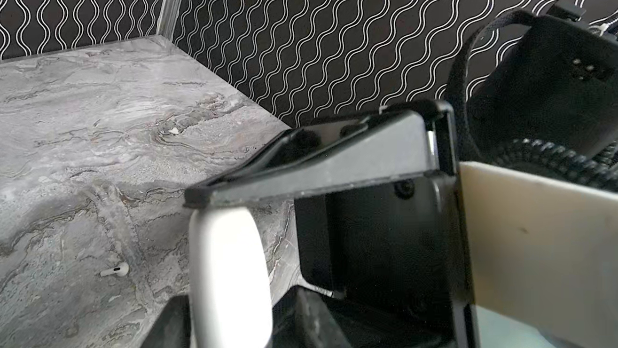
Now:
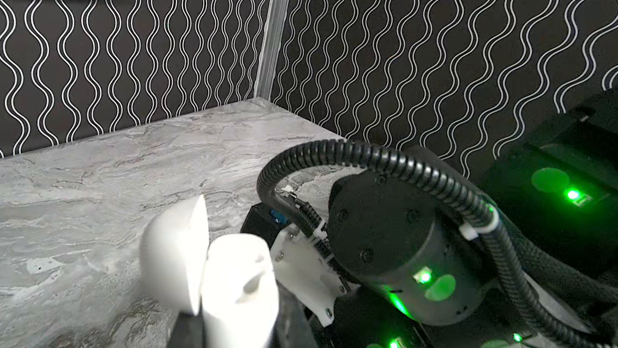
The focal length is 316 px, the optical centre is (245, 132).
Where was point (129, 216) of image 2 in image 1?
[24, 151]
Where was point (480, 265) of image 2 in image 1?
moved
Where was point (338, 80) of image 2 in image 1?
[233, 33]
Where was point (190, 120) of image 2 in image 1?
[86, 56]
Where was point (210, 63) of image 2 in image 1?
out of view
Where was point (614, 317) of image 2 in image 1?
moved
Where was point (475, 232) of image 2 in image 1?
moved
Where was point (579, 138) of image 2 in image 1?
moved
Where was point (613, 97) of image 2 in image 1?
moved
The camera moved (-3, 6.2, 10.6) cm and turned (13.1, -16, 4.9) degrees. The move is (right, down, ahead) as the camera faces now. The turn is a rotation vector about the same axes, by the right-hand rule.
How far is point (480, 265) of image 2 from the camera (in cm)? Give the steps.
Match in image 1: it moved, so can't triangulate
Estimated depth ≈ 14.8 cm
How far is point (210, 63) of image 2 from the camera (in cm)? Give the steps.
Match in image 1: out of view, so can't triangulate
Estimated depth ≈ 78.4 cm
